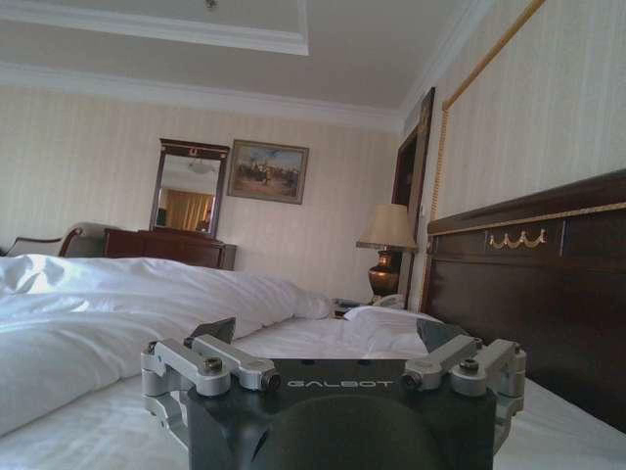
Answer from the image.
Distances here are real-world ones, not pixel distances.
point (292, 343) → point (329, 263) length ... 2.56 m
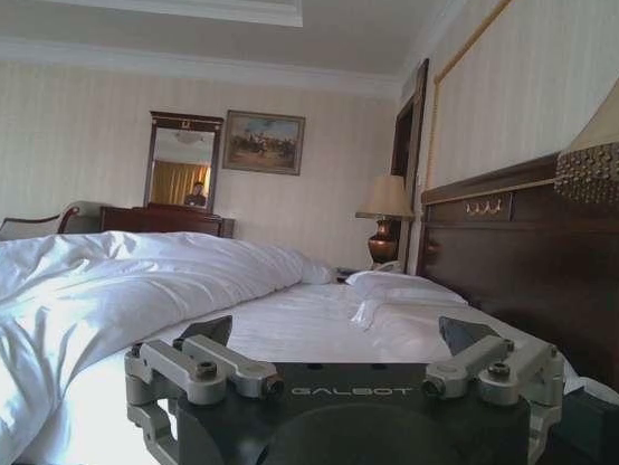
point (315, 285) → point (72, 85) length ... 3.71 m
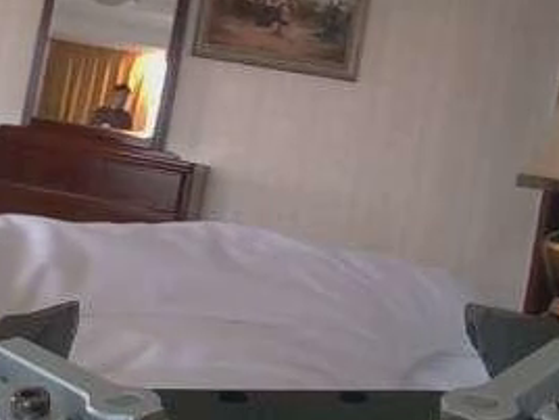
point (174, 128) → point (476, 124) length ... 1.42 m
